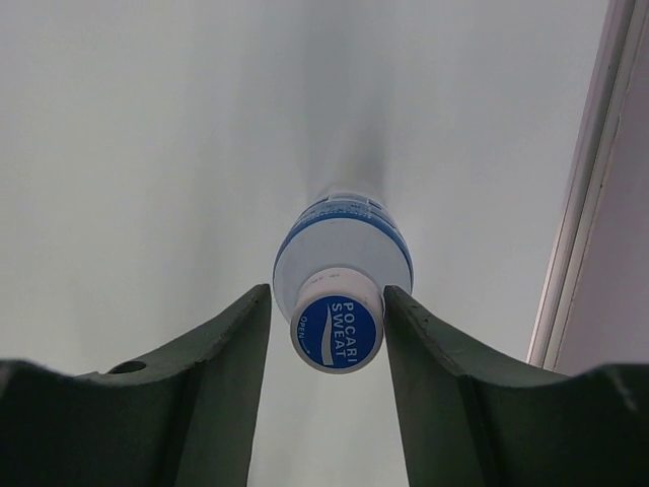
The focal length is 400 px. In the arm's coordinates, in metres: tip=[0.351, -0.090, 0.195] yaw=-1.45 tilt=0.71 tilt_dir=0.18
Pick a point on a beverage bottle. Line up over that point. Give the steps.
Beverage bottle: pixel (343, 238)
Going straight down, the gripper lands at: (325, 290)
Error right in the picture ≈ 0.006 m
Error up in the picture ≈ 0.018 m
Picture right, in the arm's axes = (cos(yaw), sin(yaw)) = (cos(-1.45), sin(-1.45)) = (0.121, -0.993)
Picture up, in the arm's axes = (-sin(yaw), cos(yaw)) = (0.993, 0.121)
Move = error right × picture right + error up × picture up = 0.006 × (0.121, -0.993) + 0.018 × (0.993, 0.121) = (0.019, -0.004) m
Target = tip + move = (0.351, -0.090) + (0.019, -0.004) = (0.370, -0.094) m
Length of the move = √(0.019² + (-0.004)²) = 0.019 m
Lined up already (within 0.02 m)? 0.019 < 0.02, so yes
